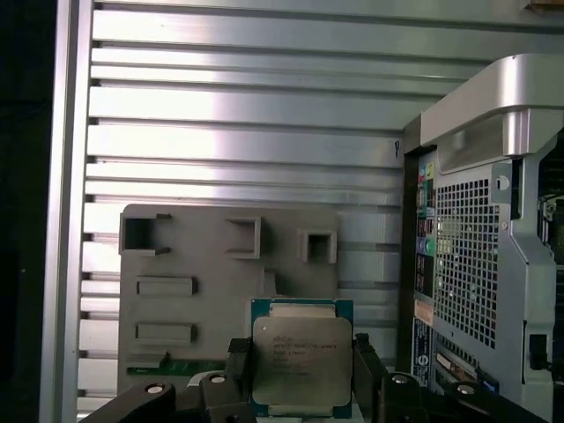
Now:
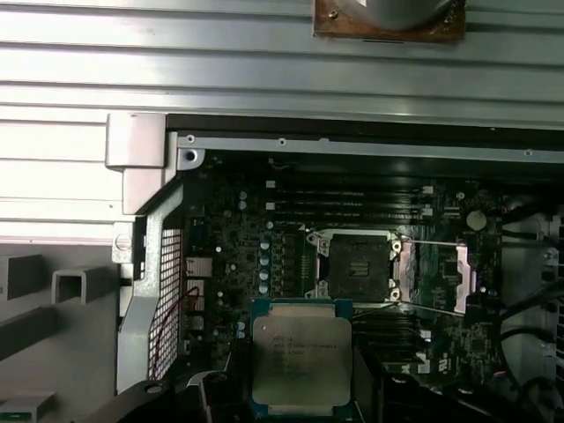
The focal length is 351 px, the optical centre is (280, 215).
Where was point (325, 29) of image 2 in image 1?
[544, 0]
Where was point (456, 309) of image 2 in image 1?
out of view
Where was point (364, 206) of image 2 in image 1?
out of view
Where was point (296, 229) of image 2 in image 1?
hidden
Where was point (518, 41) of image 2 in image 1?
out of view
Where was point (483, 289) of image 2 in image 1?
out of view
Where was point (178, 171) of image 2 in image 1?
out of view
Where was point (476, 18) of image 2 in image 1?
out of view
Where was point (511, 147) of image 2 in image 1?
out of view
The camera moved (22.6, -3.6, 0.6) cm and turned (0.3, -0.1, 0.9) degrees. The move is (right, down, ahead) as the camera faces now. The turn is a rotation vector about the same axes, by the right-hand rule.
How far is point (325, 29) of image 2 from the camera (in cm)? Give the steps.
Match in image 1: (544, 0)
Lens distortion: small
With the camera's turn undone = (544, 0) rotated by (-0.3, 0.1, -0.9) degrees = (541, -2)
Shift in x = 541 - 325 = 216 px
Pixels from centre = 541 - 280 = 261 px
Depth = (focal length * move right - pixels from centre * move ahead) / shift = (351 * 22.6 - 261 * 0.6) / 216 = (7932.6 - 156.6) / 216 = 7776 / 216 = 36.0 cm
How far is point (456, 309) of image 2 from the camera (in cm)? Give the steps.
Match in image 1: out of view, so can't triangulate
Depth ≈ 29.5 cm
